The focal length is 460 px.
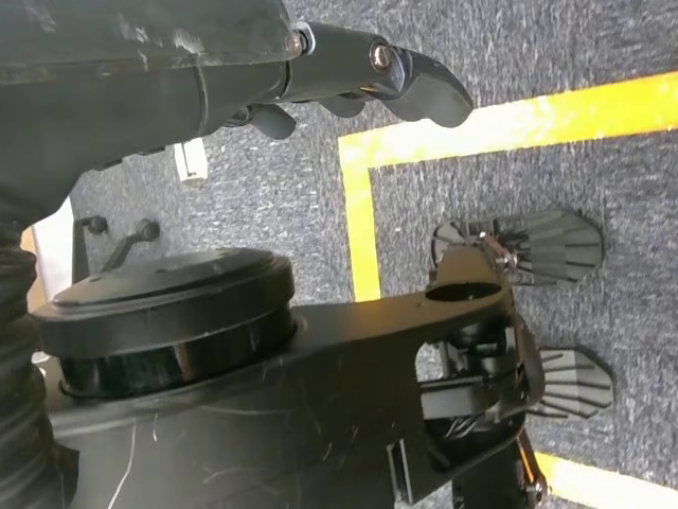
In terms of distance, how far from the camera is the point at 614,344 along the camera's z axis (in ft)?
1.899

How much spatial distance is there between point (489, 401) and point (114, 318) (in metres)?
0.182

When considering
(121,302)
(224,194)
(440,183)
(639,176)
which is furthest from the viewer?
(224,194)

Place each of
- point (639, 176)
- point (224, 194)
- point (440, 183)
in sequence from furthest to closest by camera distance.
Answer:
point (224, 194)
point (440, 183)
point (639, 176)

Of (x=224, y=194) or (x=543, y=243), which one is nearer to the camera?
(x=543, y=243)

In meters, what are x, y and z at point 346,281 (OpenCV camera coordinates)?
(0.016, 0.052, 0.883)

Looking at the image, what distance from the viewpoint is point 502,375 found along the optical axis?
0.812 ft

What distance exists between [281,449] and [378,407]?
4.9 cm

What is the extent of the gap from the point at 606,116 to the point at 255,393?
1.779 ft

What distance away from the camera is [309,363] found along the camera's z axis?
20.3 centimetres

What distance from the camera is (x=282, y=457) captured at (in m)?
0.199

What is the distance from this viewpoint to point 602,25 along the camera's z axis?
519 mm

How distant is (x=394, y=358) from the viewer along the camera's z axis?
0.222 m

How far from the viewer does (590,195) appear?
1.849 ft

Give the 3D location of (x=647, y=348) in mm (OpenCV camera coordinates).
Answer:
(385, 117, 554)

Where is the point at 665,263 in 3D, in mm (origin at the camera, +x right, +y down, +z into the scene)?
(387, 11, 524)

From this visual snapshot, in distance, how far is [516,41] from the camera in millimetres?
587

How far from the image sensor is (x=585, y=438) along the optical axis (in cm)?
62.6

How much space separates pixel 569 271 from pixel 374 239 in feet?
1.104

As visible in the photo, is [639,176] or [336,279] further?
[336,279]

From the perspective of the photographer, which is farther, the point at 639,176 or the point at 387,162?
the point at 387,162

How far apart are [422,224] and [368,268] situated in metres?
0.148

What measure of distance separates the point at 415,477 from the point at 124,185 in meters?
1.414
